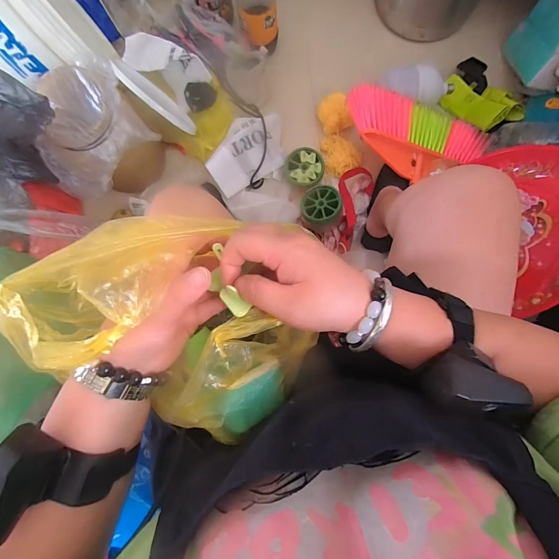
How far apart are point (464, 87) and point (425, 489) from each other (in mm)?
972

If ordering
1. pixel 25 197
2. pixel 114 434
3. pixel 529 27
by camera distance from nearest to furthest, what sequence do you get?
1. pixel 114 434
2. pixel 25 197
3. pixel 529 27

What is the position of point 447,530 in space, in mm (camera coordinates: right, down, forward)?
(80, 120, 144)

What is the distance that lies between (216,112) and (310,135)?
26.1 centimetres

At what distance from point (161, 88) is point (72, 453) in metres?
0.92

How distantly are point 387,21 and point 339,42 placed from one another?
0.12 meters

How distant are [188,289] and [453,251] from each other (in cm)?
32.1

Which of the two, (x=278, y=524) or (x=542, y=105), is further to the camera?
(x=542, y=105)

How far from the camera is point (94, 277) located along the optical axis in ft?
0.63

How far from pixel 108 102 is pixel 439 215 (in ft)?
2.09

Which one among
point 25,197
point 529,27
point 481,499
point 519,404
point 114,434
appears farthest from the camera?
point 529,27

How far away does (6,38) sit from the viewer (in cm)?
58.3

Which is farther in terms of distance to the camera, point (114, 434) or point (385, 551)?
point (114, 434)

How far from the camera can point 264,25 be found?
74.1cm

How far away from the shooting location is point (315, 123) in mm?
840

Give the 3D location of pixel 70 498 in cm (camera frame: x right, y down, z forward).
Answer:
(-15.3, 16.1, 22.1)

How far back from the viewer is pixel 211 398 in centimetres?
24.3

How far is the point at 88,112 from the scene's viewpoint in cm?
59.5

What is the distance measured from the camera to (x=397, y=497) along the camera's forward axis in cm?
16.7

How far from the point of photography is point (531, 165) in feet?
2.02

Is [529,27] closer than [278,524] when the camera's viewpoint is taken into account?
No

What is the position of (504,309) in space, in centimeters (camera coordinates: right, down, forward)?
(27.8, 3.7, 37.1)

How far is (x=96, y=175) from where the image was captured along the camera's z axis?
611mm
